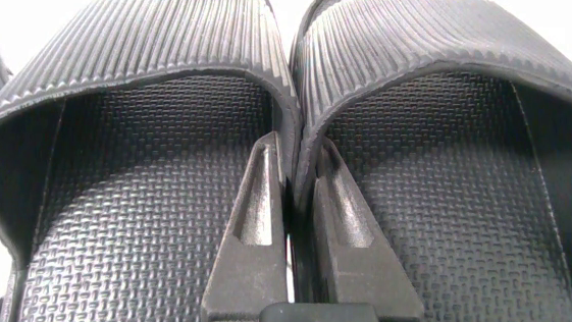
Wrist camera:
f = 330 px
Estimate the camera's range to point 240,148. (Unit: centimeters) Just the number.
13.5
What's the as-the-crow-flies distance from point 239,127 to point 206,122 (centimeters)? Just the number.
1.3
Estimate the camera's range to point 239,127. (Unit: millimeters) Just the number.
137
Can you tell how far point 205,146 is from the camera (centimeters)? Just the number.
13.3
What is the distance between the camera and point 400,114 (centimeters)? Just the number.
14.2
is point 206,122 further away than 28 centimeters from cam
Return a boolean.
False
